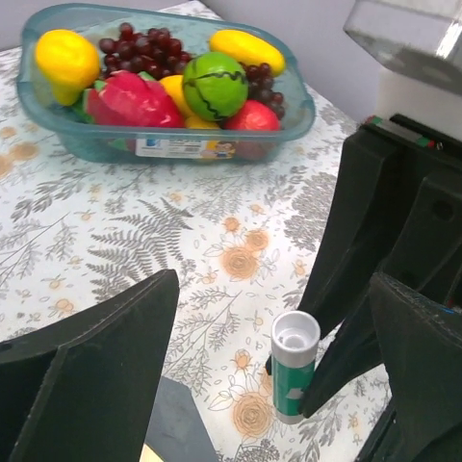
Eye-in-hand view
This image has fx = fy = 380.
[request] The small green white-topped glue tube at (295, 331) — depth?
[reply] 154 millimeters.
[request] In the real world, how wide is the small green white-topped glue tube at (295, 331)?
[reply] 18 millimeters.
